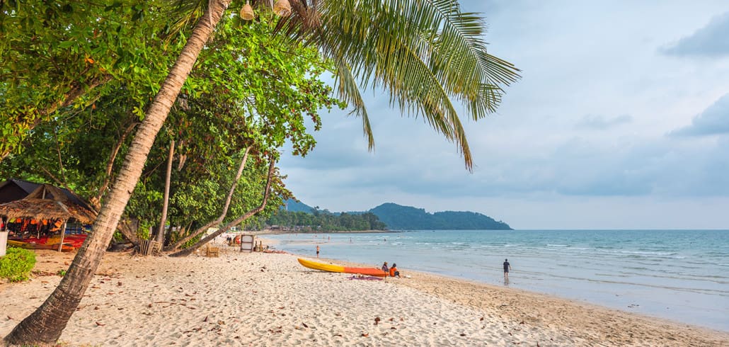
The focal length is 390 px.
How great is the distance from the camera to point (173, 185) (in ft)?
51.5

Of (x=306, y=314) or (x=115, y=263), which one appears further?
(x=115, y=263)

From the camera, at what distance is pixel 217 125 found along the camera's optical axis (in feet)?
36.2

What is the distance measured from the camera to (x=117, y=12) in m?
4.29

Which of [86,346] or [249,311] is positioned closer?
[86,346]

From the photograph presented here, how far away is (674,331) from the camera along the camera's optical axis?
982cm

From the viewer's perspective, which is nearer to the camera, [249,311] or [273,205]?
[249,311]

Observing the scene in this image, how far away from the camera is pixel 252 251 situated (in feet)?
86.0

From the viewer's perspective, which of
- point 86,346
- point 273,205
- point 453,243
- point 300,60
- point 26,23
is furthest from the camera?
point 453,243

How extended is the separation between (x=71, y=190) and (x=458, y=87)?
12691mm

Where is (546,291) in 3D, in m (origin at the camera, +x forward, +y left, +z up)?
(16.39, -7.59, -4.93)

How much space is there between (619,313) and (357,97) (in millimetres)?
10473

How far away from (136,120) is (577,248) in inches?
2221

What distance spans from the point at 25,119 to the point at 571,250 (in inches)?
2108

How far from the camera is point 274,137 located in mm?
9469

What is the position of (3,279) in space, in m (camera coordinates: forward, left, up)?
(7.93, 7.29, -2.14)

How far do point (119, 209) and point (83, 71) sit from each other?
308 cm

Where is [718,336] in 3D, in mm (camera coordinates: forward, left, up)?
(9594, -8667, -3974)

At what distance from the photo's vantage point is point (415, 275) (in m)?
19.0

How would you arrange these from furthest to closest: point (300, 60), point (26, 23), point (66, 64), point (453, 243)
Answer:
point (453, 243)
point (300, 60)
point (66, 64)
point (26, 23)

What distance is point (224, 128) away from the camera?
1100cm

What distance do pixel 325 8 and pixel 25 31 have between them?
3.72m

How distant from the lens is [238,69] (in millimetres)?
8016
